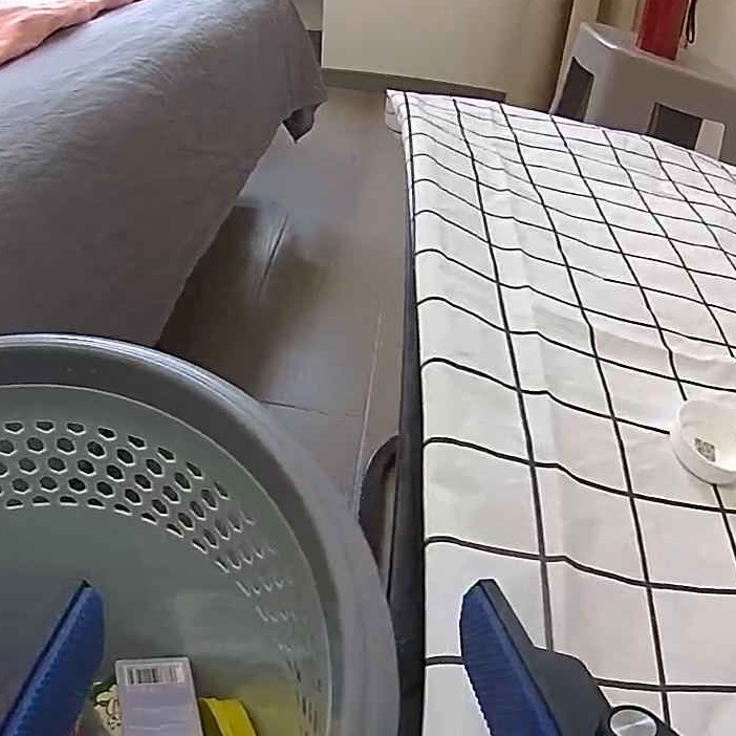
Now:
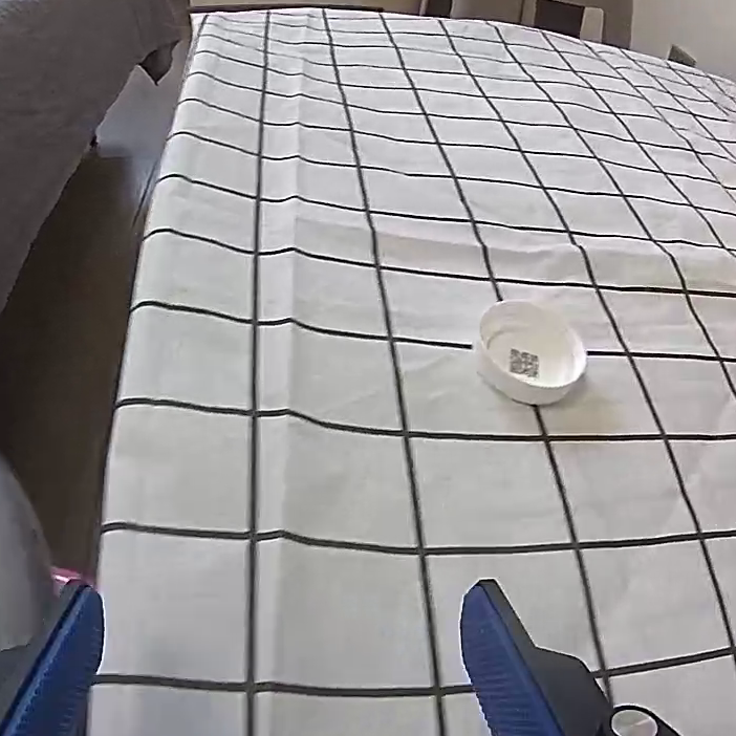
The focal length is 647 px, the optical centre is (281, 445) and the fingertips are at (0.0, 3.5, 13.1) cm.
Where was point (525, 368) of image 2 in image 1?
[706, 454]
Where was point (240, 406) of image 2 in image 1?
[520, 456]
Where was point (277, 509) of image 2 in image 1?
[558, 539]
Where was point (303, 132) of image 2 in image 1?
[518, 227]
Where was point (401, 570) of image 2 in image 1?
[635, 596]
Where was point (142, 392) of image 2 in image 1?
[449, 434]
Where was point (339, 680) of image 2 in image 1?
[603, 672]
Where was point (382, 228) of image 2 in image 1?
[593, 323]
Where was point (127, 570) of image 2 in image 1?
[455, 574]
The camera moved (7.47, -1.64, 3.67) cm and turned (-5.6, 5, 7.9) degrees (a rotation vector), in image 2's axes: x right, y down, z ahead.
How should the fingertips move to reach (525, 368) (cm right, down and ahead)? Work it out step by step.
Match in image 1: (706, 454)
Lens distortion: too large to triangulate
Estimated depth ≈ 20.9 cm
Right of the camera ≈ 8.4 cm
Down from the camera ≈ -2.6 cm
From the fingertips = (right, down, depth) − fingertips = (8.4, -2.6, 20.9) − (0.0, 3.5, 13.1) = (8.4, -6.1, 7.8) cm
Between the fingers? no
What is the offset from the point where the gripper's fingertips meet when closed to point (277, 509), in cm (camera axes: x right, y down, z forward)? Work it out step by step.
Match in image 1: (558, 539)
Lens distortion: too large to triangulate
Estimated depth ≈ 16.6 cm
Right of the camera = (x − centre x) × depth / focal length = (277 − 281) × 16.6 / 647 = -0.1 cm
Down from the camera = (y − centre y) × depth / focal length = (509 − 445) × 16.6 / 647 = 1.6 cm
From the fingertips = (right, down, depth) − fingertips = (-0.1, 1.6, 16.6) − (0.0, 3.5, 13.1) = (-0.1, -1.9, 3.5) cm
Between the fingers? no
